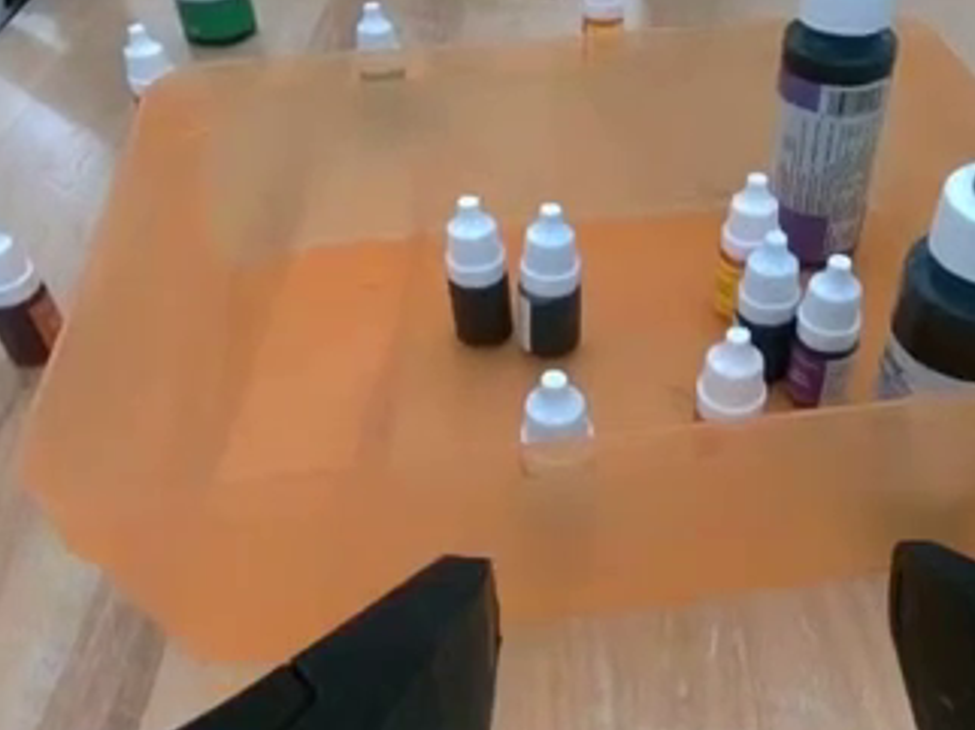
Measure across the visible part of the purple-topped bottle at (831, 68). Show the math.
Physical size ≈ 3.1 cm
Edges: (783, 60), (888, 78)
Size in the image = √((888 - 783)² + (78 - 60)²) = 107 px
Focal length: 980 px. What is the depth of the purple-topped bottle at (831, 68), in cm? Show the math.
Distance = focal length · physical size / size in the image = 980 · 3.1 / 107 = 28.4 cm
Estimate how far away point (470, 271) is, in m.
0.29
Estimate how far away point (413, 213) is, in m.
0.34
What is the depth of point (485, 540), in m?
0.21
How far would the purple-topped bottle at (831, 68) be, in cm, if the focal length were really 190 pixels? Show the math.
Distance = focal length · physical size / size in the image = 190 · 3.1 / 107 = 5.5 cm
